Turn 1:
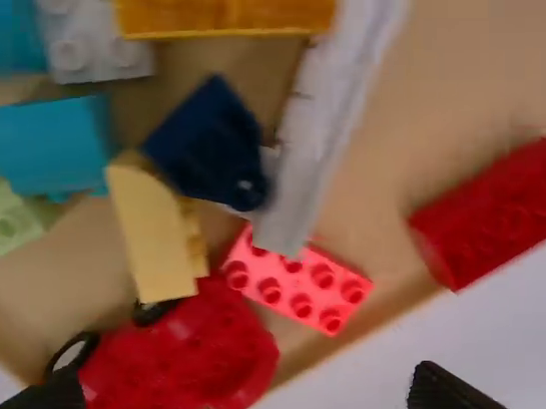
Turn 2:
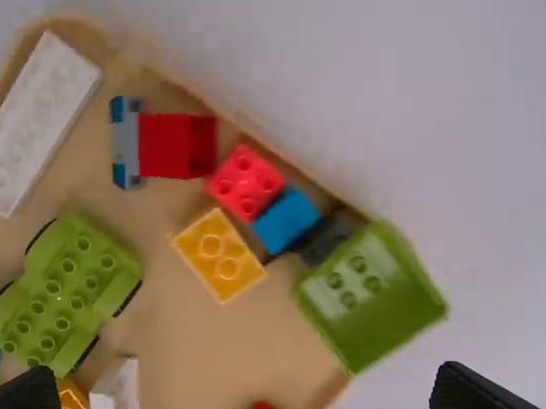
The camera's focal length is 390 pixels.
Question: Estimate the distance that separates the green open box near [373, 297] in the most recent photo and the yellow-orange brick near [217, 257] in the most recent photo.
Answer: About 9.0 cm, straight-line.

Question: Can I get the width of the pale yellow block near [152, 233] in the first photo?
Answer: My estimate is 2.5 cm.

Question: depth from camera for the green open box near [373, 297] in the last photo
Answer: Maybe 21.7 cm.

